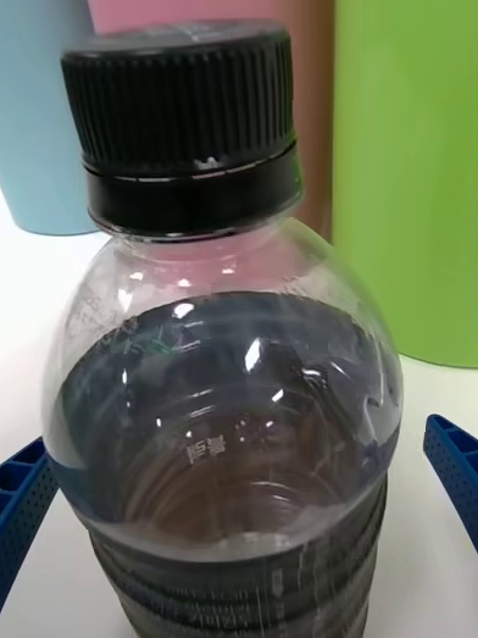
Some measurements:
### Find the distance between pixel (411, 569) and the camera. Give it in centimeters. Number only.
18

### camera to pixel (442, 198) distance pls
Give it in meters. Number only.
0.21

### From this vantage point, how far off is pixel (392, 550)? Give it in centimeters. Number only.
19

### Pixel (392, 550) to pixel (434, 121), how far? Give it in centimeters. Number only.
17

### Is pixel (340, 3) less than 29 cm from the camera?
yes

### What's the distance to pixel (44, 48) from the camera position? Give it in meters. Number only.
0.32

